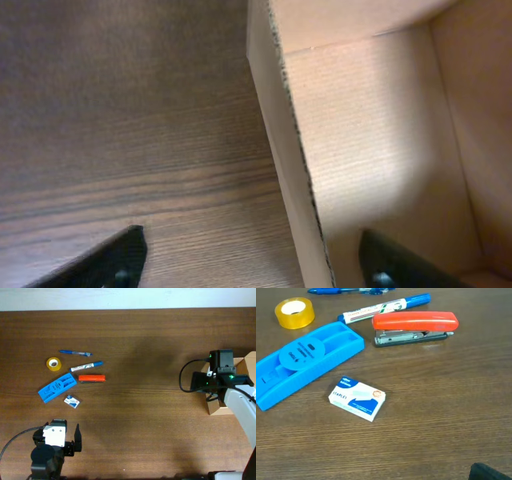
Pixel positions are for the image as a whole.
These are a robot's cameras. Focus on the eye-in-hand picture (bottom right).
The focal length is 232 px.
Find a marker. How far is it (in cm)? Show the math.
Position in the image: (384, 308)
Endpoints: (338, 320), (430, 297)
Size in the image = sqrt((430 - 338)^2 + (320 - 297)^2) = 95 px
Physical size ≈ 13.9 cm
Distance from the camera = focal length * physical size / size in the image = 232 * 13.9 / 95 = 33.9 cm
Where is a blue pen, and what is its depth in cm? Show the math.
Position in the image: (352, 289)
Endpoints: (308, 292), (394, 288)
Size in the image = sqrt((394 - 308)^2 + (292 - 288)^2) = 86 px
Physical size ≈ 14.3 cm
Distance from the camera = focal length * physical size / size in the image = 232 * 14.3 / 86 = 38.6 cm
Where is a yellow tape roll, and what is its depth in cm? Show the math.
Position in the image: (294, 313)
Endpoints: (277, 319), (313, 307)
Size in the image = sqrt((313 - 277)^2 + (319 - 307)^2) = 38 px
Physical size ≈ 5.4 cm
Distance from the camera = focal length * physical size / size in the image = 232 * 5.4 / 38 = 33.0 cm
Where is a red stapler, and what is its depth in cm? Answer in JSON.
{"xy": [416, 326], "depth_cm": 27.3}
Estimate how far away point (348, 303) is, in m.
0.363
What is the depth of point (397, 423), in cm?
23.2
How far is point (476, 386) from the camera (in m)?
0.251
